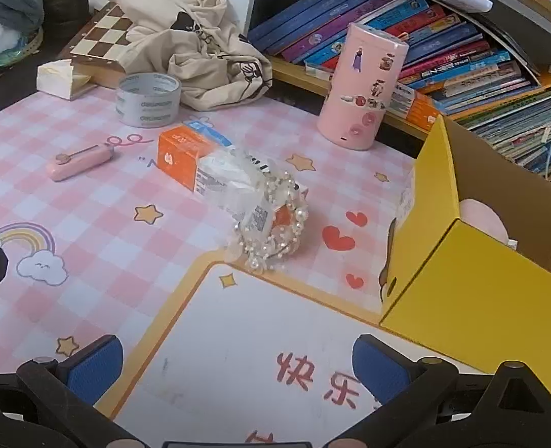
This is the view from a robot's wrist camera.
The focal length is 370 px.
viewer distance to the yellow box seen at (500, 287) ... 23.1 cm.
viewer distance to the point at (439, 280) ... 24.8 cm.
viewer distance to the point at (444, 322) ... 26.7 cm.
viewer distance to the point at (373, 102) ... 46.7 cm.
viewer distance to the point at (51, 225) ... 28.3 cm.
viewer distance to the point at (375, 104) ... 46.8 cm.
